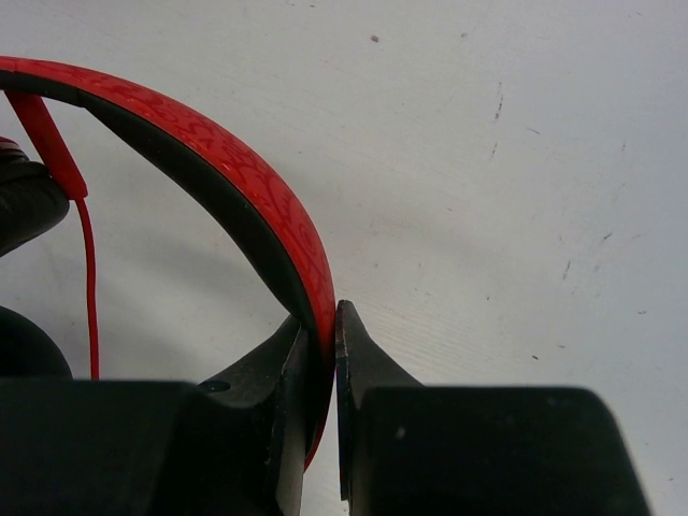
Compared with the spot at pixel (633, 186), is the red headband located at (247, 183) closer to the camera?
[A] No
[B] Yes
B
